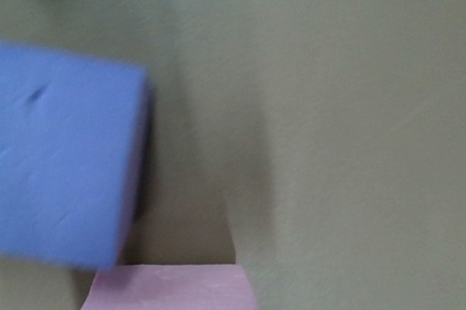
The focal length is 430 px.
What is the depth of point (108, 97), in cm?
11.6
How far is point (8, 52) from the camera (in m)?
0.113
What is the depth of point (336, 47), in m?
0.180
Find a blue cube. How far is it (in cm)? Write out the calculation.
Pixel: (32, 132)
Opposite edges: (7, 253), (39, 47)
Size in pixels = sqrt((39 - 7)**2 + (253 - 47)**2) = 208 px
Actual size ~ 5.9 cm
Distance from the camera = focal length * actual size / size in pixels = 430 * 5.9 / 208 = 12.2 cm
